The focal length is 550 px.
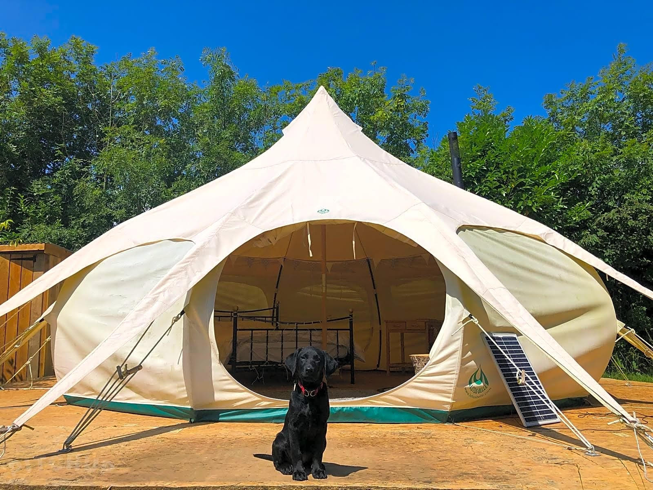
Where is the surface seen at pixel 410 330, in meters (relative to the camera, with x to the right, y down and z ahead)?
(1.19, 1.20, 7.74)

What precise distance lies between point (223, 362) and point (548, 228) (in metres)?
4.06

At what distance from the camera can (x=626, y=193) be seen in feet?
33.6

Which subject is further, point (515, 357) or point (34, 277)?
point (34, 277)

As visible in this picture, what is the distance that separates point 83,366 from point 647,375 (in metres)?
7.97

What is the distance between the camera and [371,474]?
3078 mm

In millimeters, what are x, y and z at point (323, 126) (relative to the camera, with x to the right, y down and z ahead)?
(-33, -1490, 6930)

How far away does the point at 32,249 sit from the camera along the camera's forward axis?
23.3 ft

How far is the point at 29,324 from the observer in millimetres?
6992

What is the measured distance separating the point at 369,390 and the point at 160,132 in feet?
51.5

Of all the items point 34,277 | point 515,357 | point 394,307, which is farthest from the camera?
point 394,307

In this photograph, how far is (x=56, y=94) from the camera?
16891 millimetres

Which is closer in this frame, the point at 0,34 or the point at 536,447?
the point at 536,447

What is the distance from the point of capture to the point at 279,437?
3.19 m

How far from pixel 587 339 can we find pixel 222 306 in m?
5.09

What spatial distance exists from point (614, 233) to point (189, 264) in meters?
7.90

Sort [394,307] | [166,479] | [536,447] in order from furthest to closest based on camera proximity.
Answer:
[394,307] > [536,447] > [166,479]

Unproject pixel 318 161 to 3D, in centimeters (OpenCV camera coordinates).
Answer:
(-9, -93, 612)

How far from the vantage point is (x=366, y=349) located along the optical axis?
8891mm

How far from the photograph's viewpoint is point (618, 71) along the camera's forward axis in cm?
1778

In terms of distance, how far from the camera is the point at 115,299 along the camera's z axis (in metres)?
5.23

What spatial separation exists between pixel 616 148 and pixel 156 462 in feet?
51.2
